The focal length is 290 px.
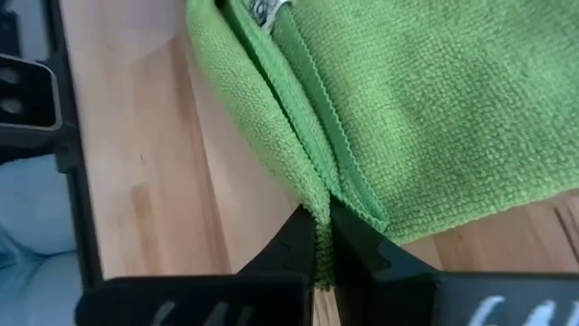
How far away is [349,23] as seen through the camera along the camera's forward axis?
11.4 cm

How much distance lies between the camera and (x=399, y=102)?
109 millimetres

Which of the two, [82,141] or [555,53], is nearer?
[555,53]

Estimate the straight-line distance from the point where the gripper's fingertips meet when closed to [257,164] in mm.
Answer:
39

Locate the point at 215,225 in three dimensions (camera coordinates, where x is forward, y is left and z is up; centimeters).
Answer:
(14.1, 3.7, -3.0)

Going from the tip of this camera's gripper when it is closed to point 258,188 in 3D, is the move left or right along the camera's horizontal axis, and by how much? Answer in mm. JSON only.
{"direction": "left", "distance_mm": 26}

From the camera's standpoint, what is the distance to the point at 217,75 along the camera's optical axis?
0.398 feet

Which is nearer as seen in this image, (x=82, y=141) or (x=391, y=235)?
(x=391, y=235)

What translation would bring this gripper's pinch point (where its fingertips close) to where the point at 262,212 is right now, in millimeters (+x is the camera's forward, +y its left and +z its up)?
(21, 24, -3)

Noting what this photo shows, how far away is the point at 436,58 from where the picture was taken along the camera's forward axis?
10.5 centimetres

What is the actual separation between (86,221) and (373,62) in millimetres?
193

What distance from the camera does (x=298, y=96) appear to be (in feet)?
0.382

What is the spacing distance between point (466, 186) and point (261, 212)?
80 mm

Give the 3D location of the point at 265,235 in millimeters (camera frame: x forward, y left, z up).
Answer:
(129, 12, -32)

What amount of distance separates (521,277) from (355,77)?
0.297 feet

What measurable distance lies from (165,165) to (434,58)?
0.445 ft

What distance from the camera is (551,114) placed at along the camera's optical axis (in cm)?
9.0

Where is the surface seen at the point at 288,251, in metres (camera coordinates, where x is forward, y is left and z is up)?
(0.068, 0.001, -0.020)

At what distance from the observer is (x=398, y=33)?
0.362 ft

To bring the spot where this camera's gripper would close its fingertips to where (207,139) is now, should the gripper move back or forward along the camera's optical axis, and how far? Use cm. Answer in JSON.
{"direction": "forward", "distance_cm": 3.5}

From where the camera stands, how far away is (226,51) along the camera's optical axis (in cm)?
12.2

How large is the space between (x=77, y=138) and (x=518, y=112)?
231 millimetres

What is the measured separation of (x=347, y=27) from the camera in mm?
114

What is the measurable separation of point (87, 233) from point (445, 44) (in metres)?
0.219

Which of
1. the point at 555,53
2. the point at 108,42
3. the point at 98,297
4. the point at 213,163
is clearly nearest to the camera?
the point at 98,297

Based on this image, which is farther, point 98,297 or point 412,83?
point 412,83

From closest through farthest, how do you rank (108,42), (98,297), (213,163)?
(98,297)
(213,163)
(108,42)
